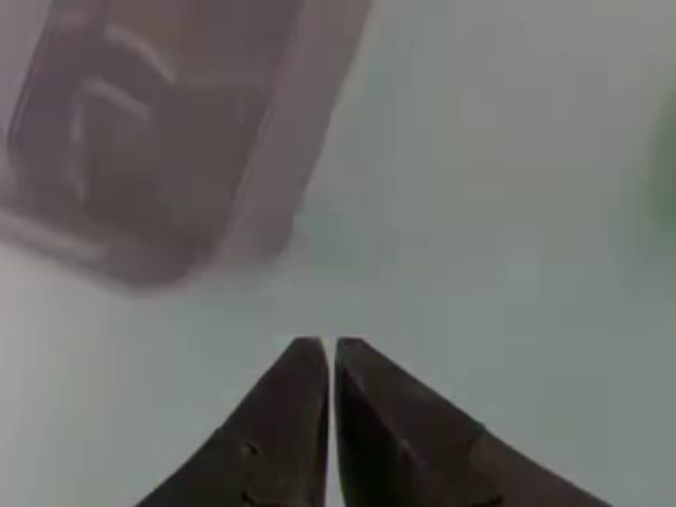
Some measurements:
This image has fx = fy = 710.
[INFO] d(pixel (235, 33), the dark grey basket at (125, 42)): 4.4 cm
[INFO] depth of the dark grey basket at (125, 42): 26.3 cm
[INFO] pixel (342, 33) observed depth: 25.1 cm
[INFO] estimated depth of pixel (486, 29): 24.3 cm
